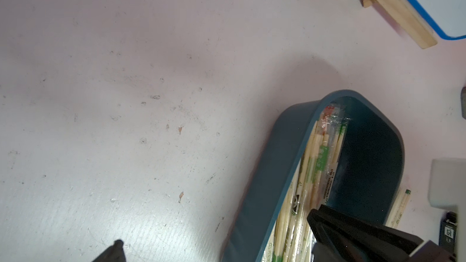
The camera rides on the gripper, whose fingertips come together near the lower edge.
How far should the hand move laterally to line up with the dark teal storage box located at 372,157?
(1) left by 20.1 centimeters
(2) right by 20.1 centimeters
2
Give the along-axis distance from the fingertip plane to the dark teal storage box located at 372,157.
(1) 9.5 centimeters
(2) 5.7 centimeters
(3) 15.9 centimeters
3
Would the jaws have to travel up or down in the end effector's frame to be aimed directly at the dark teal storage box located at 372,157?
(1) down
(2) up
1
